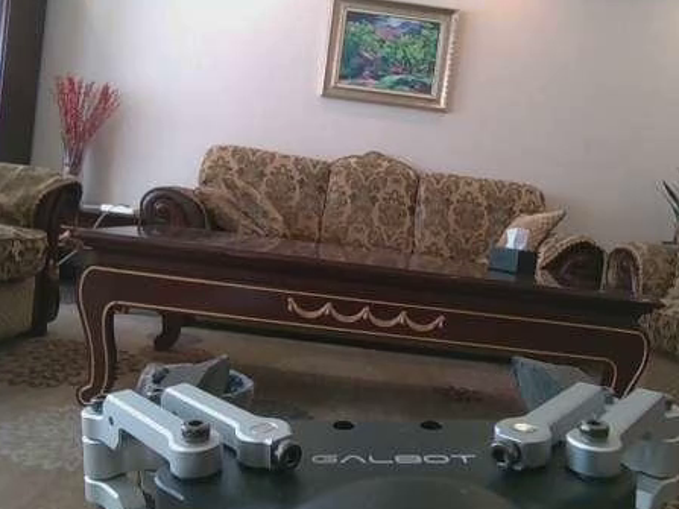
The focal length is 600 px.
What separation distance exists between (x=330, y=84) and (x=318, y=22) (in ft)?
1.313

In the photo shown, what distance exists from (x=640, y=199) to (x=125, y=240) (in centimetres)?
328.8

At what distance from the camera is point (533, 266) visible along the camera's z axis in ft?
6.759

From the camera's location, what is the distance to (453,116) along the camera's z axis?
373.6 centimetres

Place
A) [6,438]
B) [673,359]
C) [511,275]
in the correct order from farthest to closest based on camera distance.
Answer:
1. [673,359]
2. [511,275]
3. [6,438]

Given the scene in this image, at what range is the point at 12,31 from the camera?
10.977 feet

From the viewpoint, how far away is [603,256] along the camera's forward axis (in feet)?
9.310

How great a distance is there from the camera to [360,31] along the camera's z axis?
12.082ft

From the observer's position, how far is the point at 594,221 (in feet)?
12.371

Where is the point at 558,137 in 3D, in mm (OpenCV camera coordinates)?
(1394, -747, 3741)

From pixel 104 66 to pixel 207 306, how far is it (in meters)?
2.635

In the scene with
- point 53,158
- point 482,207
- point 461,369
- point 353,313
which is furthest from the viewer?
point 53,158

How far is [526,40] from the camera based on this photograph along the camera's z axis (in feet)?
12.148

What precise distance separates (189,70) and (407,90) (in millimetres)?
1385

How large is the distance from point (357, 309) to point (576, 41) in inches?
113.53

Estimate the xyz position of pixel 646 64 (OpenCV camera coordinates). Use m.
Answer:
(1.962, -1.215, 3.715)

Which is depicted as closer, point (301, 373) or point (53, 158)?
point (301, 373)

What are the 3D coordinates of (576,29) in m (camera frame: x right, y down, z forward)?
(1.509, -1.433, 3.700)

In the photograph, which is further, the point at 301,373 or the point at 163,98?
the point at 163,98

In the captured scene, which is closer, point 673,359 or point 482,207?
point 673,359

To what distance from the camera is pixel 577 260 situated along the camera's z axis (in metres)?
2.868

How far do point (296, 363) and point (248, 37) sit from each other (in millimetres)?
2224

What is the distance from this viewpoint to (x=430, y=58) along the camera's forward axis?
369.7 centimetres
